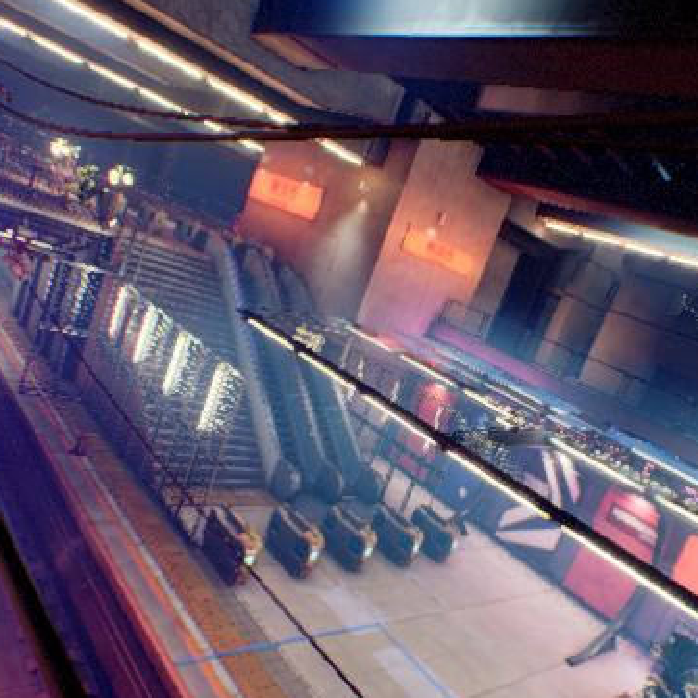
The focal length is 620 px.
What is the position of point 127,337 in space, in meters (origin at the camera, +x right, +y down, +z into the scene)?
(-7.52, -0.25, 23.03)

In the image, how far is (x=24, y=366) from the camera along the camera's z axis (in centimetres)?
2610

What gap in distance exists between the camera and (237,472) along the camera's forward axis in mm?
21567

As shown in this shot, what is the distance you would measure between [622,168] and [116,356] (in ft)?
62.9

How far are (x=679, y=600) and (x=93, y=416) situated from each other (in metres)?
21.3

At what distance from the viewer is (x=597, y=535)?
24.6 feet

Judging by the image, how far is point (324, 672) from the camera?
13.3m

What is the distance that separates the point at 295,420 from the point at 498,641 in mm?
11741

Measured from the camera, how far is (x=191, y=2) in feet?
66.2

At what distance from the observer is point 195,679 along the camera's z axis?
12091 millimetres

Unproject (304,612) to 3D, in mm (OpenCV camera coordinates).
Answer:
(-1052, 6727, 15326)

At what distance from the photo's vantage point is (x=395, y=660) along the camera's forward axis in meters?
14.4

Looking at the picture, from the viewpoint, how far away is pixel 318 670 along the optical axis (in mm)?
13305

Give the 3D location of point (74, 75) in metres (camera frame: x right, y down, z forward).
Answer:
(-20.40, -20.49, 53.05)

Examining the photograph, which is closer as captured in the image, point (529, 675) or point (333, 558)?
point (529, 675)

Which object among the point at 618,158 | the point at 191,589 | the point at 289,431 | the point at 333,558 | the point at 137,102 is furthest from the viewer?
the point at 137,102

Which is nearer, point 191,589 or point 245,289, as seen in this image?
point 191,589

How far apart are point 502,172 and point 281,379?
12996mm

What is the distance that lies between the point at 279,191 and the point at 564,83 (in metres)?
21.3

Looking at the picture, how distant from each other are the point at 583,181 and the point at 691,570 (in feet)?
48.5

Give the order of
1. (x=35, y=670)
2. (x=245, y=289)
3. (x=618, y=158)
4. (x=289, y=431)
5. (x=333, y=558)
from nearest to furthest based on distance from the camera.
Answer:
(x=35, y=670) → (x=333, y=558) → (x=618, y=158) → (x=289, y=431) → (x=245, y=289)

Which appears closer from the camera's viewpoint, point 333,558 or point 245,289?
point 333,558

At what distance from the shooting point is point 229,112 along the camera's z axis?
123ft
